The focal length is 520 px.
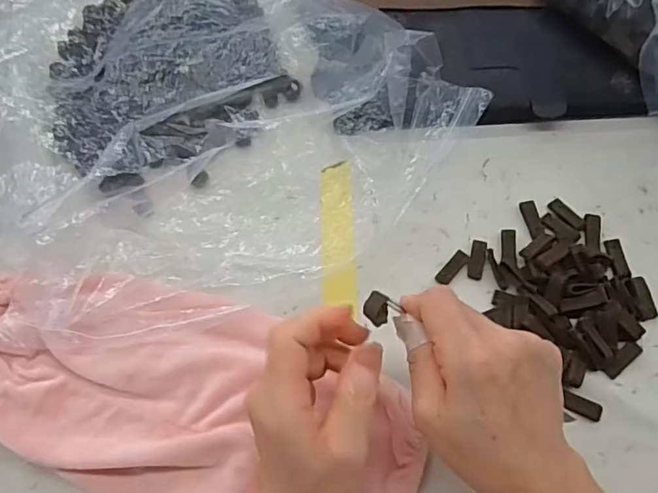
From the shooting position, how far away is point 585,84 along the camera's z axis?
0.416 m

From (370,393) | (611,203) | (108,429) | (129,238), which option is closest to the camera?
(370,393)

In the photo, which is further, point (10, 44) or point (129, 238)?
point (10, 44)

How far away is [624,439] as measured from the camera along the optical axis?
323 millimetres

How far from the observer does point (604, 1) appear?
409mm

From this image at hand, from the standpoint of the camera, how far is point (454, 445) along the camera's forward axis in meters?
0.244

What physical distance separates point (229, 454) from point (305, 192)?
194 mm

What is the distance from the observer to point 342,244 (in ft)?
1.256

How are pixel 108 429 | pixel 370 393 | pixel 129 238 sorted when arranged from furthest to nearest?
1. pixel 129 238
2. pixel 108 429
3. pixel 370 393

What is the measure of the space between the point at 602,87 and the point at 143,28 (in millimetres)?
369

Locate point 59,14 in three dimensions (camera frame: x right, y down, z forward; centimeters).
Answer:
(-22.0, -19.0, 42.8)

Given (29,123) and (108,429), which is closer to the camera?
(108,429)

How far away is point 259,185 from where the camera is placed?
0.408 m

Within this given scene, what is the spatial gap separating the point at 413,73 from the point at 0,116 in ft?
1.019

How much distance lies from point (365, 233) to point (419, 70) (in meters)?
0.131

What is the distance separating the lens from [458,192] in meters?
0.402

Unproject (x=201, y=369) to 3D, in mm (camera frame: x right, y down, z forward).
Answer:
(-81, 78, 331)

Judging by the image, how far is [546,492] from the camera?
242 millimetres

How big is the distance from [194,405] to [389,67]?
0.910 ft

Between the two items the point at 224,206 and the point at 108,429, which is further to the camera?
the point at 224,206

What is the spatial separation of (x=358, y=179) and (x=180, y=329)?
6.71 inches

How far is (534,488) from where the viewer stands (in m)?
0.241

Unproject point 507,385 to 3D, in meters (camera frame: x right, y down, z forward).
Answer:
(0.082, 0.064, 0.240)
